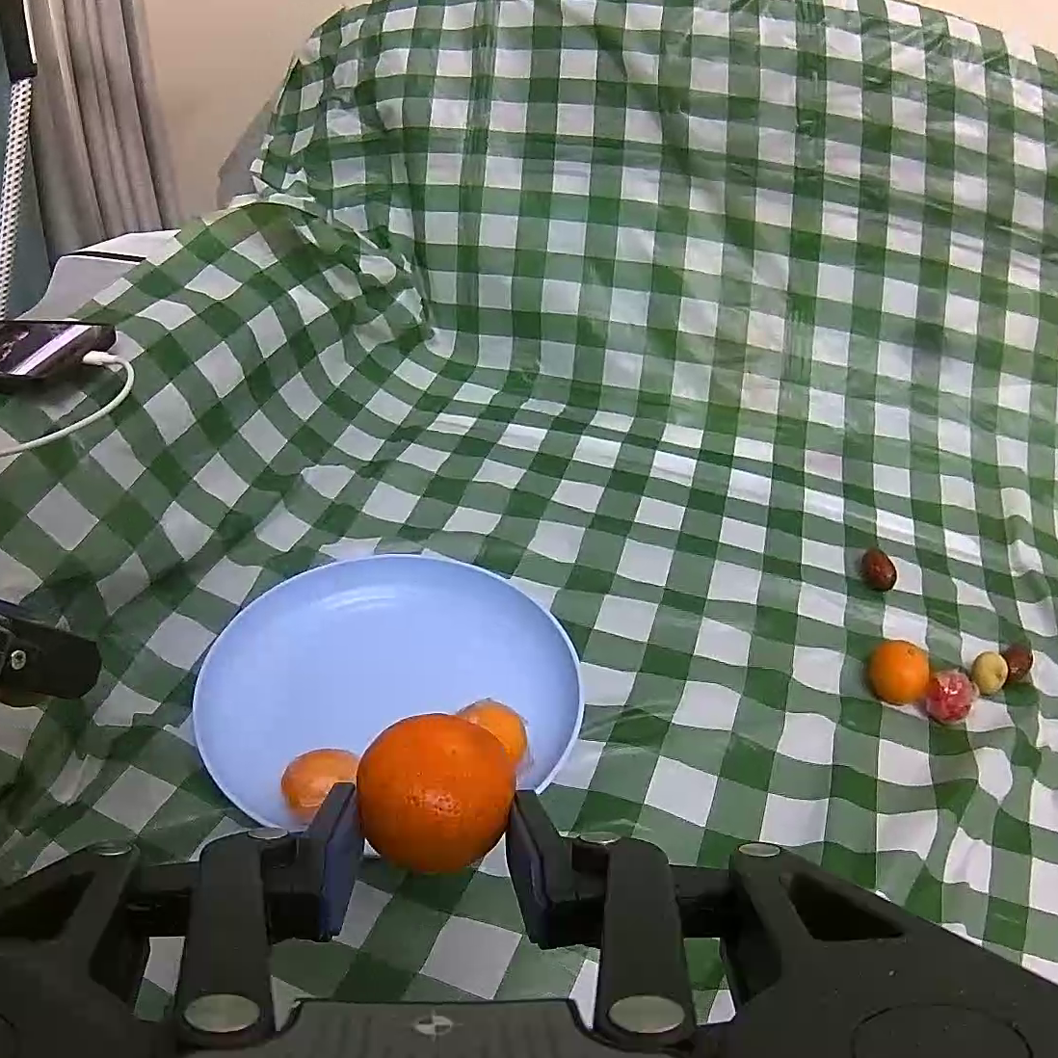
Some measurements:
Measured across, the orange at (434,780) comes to 0.031 meters.
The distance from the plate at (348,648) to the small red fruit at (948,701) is 0.357 meters.
